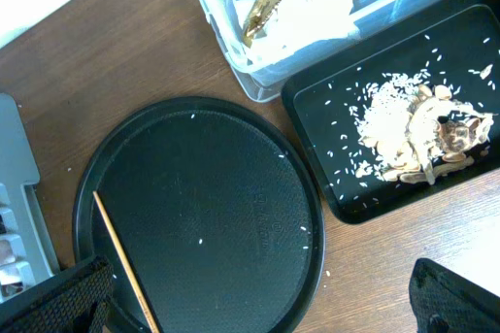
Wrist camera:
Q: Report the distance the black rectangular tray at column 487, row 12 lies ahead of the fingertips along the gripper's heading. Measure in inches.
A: 13.0
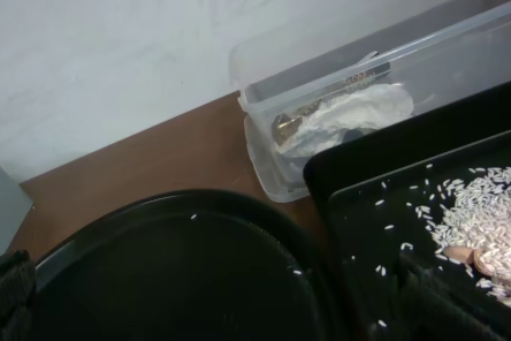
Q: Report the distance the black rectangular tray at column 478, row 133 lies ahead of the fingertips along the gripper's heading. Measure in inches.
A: 8.5
